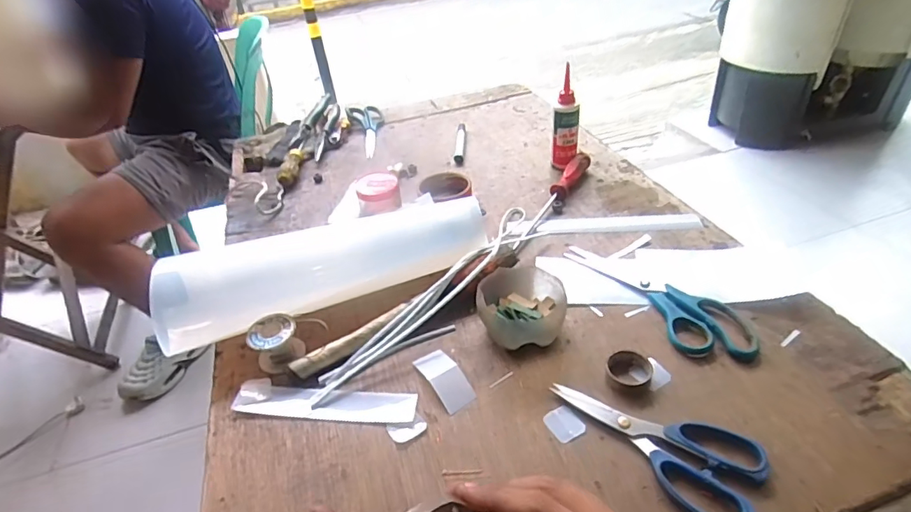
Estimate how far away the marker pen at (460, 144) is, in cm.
91.4
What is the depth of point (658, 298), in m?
0.560
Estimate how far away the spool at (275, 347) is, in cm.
53.4
